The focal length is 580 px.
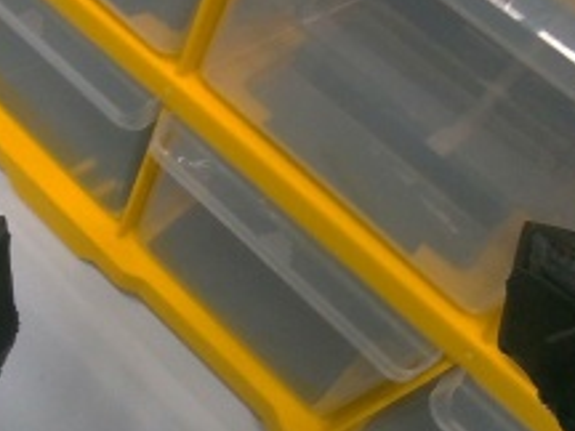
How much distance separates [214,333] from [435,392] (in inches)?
3.77

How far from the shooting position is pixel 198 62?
184mm

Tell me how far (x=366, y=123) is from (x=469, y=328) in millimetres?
65

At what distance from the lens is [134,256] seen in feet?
0.817

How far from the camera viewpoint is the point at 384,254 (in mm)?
177

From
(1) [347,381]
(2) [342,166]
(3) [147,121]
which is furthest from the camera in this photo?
(1) [347,381]

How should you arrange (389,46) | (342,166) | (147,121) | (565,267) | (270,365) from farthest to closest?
(270,365)
(147,121)
(342,166)
(389,46)
(565,267)

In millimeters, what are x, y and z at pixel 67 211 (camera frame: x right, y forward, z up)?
(-98, 248, 2)

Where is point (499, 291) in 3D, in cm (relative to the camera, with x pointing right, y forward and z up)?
(5.6, 16.5, -2.0)

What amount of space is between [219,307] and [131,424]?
60mm

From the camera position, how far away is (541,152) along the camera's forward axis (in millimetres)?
141

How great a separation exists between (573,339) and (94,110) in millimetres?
186

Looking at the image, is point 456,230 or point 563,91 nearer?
point 563,91

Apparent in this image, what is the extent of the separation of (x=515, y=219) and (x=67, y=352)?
17.9cm

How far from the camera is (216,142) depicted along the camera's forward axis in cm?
18.7

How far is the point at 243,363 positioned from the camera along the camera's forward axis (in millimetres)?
243

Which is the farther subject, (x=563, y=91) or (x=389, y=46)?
(x=389, y=46)

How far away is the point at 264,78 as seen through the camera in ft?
0.567

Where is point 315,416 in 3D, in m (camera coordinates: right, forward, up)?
(0.011, 0.240, -0.082)

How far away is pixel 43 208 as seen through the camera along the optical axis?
257 mm

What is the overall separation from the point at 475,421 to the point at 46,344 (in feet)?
0.541

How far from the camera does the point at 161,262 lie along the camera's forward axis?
24.8 cm
